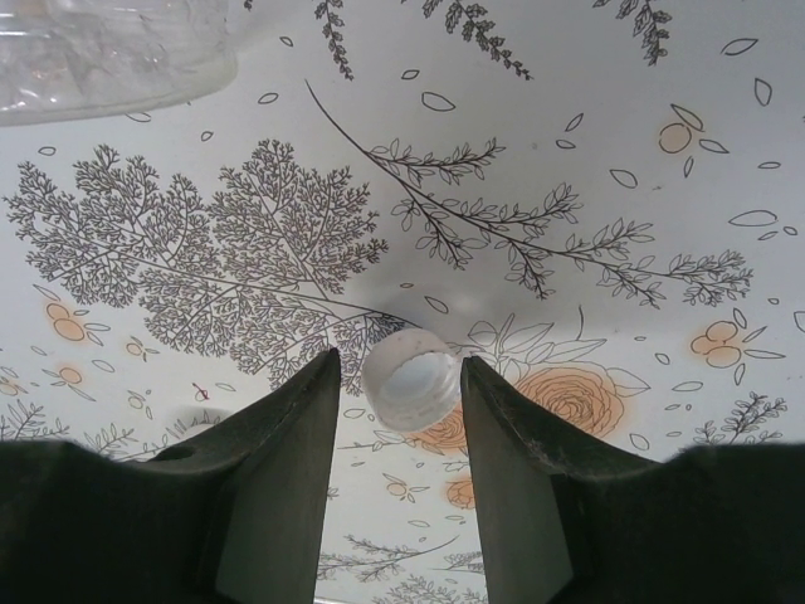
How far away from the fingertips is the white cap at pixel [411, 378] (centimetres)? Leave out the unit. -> 0.6
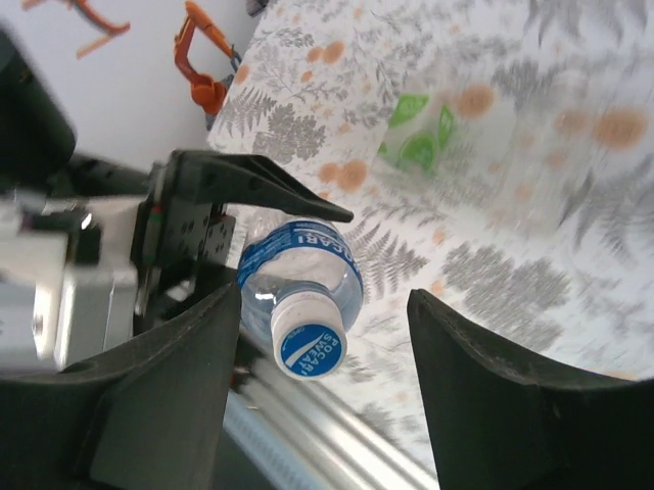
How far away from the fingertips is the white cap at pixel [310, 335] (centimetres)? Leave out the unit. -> 1.8
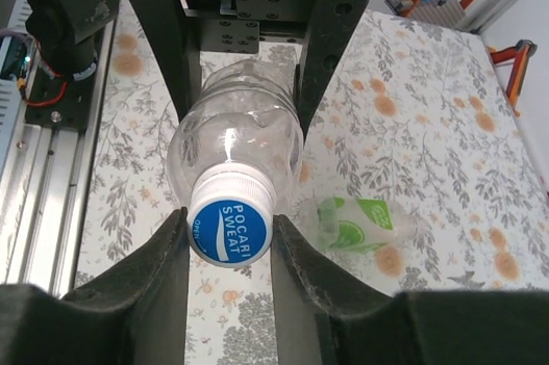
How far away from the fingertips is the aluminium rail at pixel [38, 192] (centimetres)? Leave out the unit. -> 37.2
